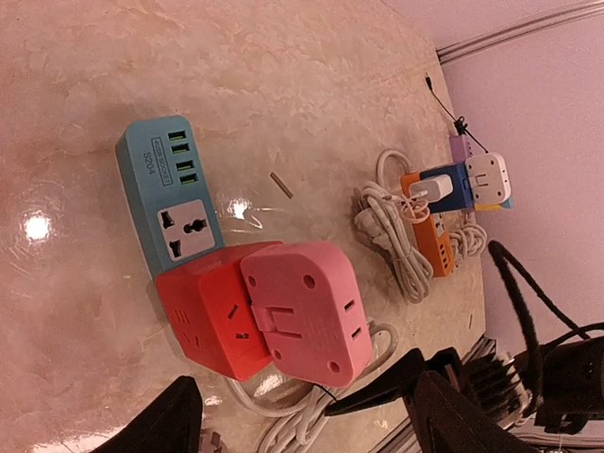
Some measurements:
Q: Estimate how far from the lens the spot at pixel (108, 243) is. Measure in mm.
A: 198
Q: What's the z-distance of the spot at pixel (35, 351) from the camera? Measure in mm.
A: 152
Q: Is the spot at pixel (287, 257) nearer to the camera than the spot at pixel (323, 68), or the other way round?
A: spot at pixel (287, 257)
Q: Report the depth value at the spot at pixel (377, 27). Measure in mm.
A: 490
Q: Which object lies further away from the lens, the spot at pixel (548, 135) or the spot at pixel (12, 226)?
A: spot at pixel (548, 135)
